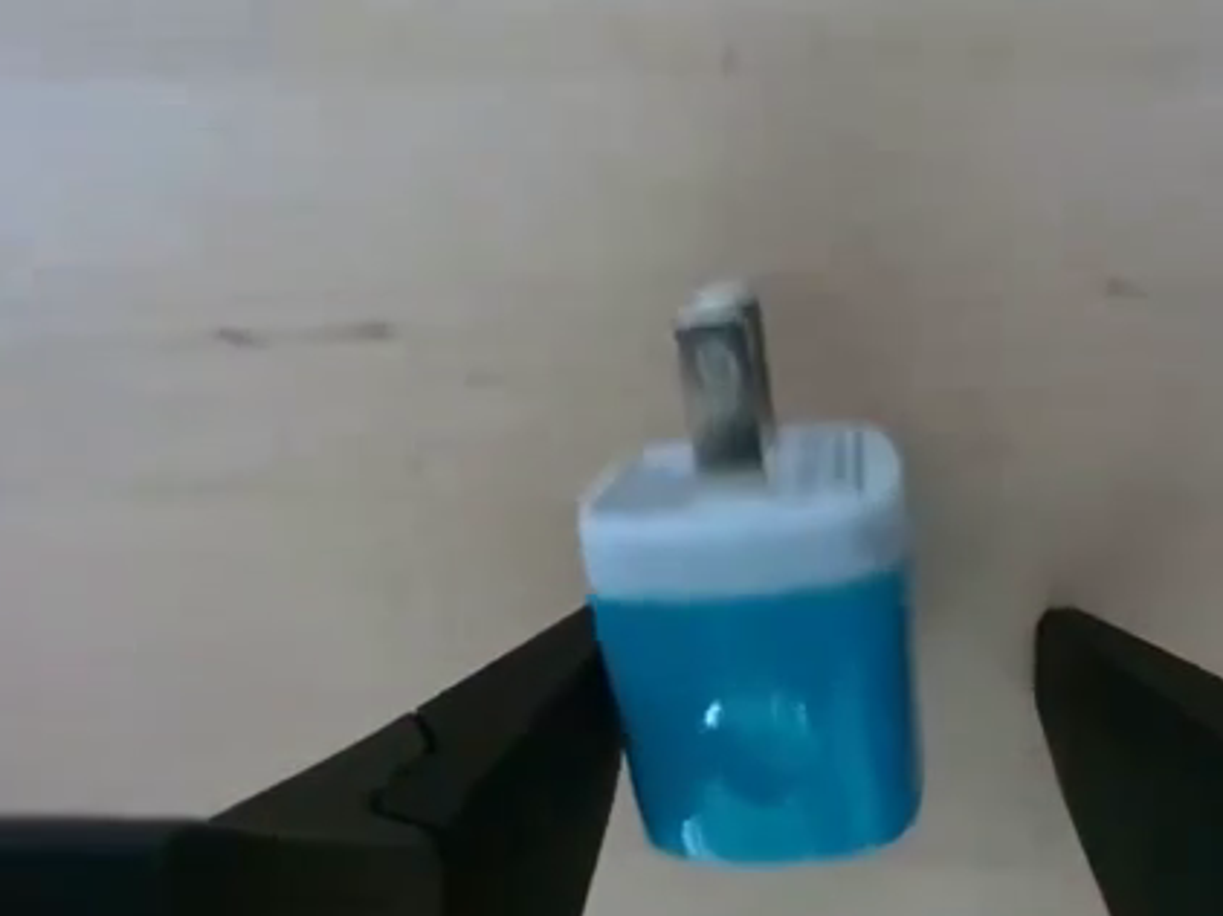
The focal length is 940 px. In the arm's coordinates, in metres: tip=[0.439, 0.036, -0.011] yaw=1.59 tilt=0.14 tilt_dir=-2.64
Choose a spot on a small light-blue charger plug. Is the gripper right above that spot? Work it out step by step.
Small light-blue charger plug: pixel (752, 671)
Going straight down, the gripper lands at: (831, 639)
Error right in the picture ~ -0.008 m
Error up in the picture ~ 0.010 m (measured parallel to the ground, though from here the point appears below the landing spot)
Picture right, in the arm's axes = (cos(yaw), sin(yaw)) = (cos(1.59), sin(1.59)) = (-0.019, 1.000)
Picture up, in the arm's axes = (-sin(yaw), cos(yaw)) = (-1.000, -0.019)
Move = error right * picture right + error up * picture up = -0.008 * (-0.019, 1.000) + 0.010 * (-1.000, -0.019) = (-0.010, -0.008) m
Target = tip + move = (0.439, 0.036) + (-0.010, -0.008) = (0.429, 0.028) m
Length of the move = sqrt((-0.010)**2 + (-0.008)**2) = 0.013 m
Lined up (within 0.02 m)? 0.013 < 0.02, so yes
